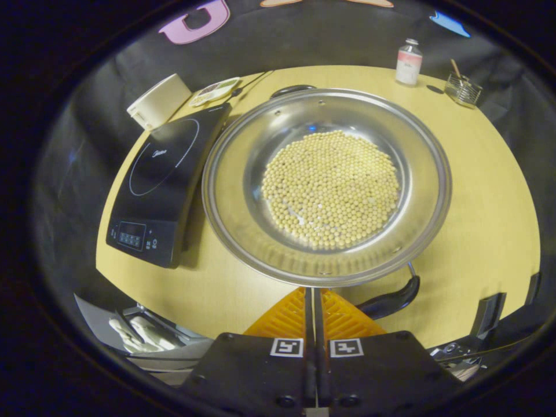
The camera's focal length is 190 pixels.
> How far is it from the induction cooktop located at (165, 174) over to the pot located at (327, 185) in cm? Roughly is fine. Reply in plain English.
27 centimetres or so.
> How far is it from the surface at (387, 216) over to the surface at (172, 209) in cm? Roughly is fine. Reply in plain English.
29 centimetres or so.
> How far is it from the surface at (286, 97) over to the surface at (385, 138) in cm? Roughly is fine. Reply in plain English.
17 centimetres or so.
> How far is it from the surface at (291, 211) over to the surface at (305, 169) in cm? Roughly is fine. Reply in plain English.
8 centimetres or so.
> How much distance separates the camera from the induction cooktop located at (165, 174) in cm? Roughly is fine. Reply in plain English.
That's 27 centimetres.
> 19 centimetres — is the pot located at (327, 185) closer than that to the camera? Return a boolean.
False
